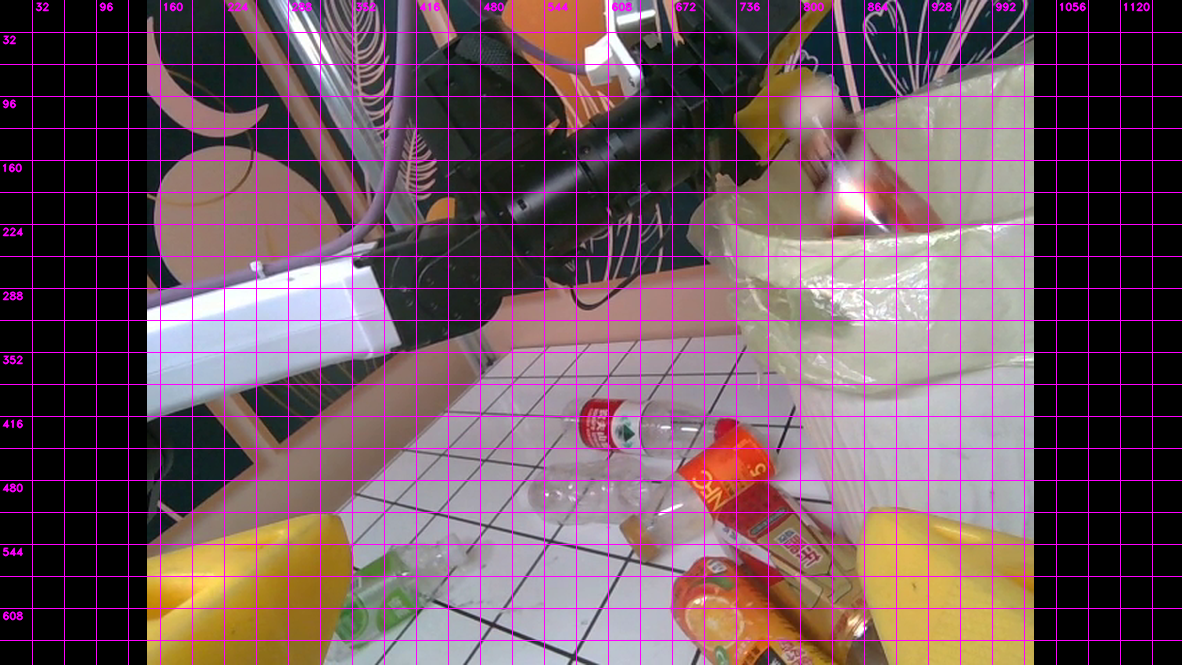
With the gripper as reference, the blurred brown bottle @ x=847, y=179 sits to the right.
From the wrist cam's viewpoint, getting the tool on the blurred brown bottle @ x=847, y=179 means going up.
